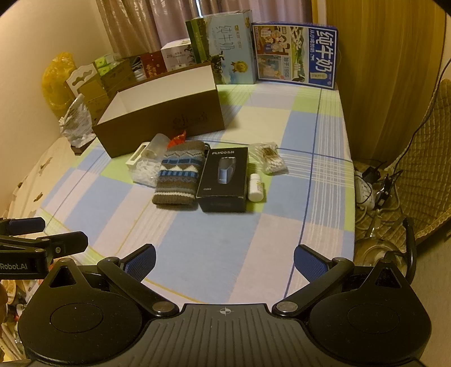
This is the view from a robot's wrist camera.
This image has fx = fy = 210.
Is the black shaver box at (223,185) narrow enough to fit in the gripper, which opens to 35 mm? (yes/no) no
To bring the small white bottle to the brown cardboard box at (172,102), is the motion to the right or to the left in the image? left
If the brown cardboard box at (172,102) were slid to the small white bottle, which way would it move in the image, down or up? down
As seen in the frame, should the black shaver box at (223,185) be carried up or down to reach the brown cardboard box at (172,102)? up
